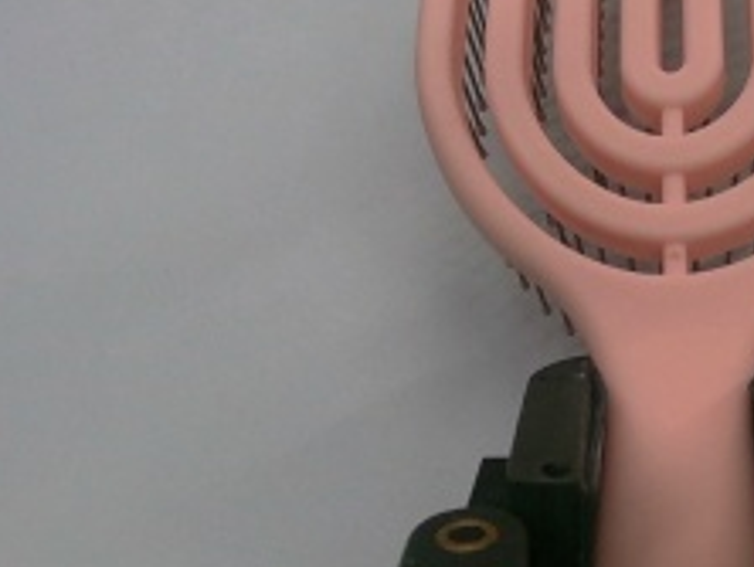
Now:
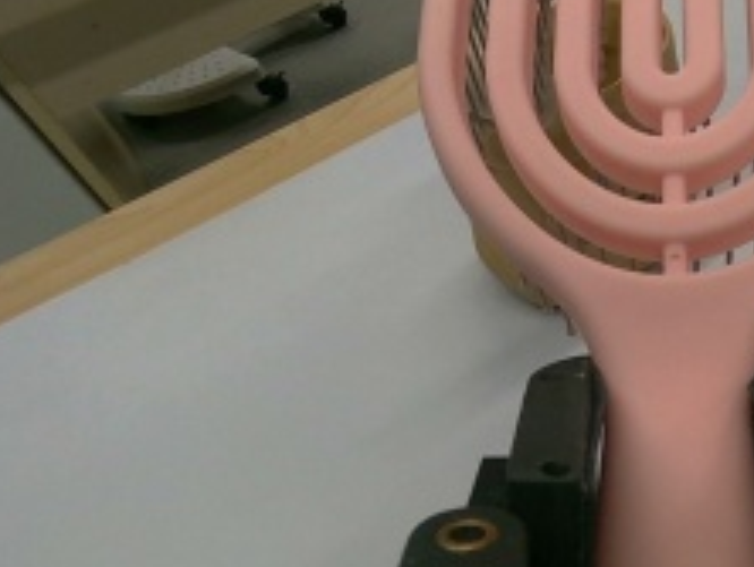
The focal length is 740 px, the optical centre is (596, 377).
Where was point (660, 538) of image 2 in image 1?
moved
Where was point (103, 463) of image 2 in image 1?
[227, 99]
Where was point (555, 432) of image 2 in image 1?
on the gripper
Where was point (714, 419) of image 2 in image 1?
moved
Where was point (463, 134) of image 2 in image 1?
moved
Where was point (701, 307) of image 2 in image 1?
moved
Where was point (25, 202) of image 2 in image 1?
out of view
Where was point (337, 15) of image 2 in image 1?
out of view
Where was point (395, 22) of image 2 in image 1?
out of view
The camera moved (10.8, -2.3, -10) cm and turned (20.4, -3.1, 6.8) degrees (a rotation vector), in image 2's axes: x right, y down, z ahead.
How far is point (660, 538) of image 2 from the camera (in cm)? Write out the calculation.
Same point in image 1: it moved, so can't triangulate
Depth by eye ≈ 8.1 cm
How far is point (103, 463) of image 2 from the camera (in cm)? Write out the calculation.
Same point in image 1: (227, 99)
Lens distortion: small
Without the rotation = (227, 99) rotated by (-20.4, 3.1, -6.8) degrees = (281, 416)
Shift in x = 281 − 103 = 178 px
Pixels from centre = 281 − 596 = -315 px
Depth = (focal length × move right − pixels from centre × move ahead) / shift = (740 × 10.8 − (-315) × (-10)) / 178 = (7992 − 3150) / 178 = 4842 / 178 = 27.2 cm
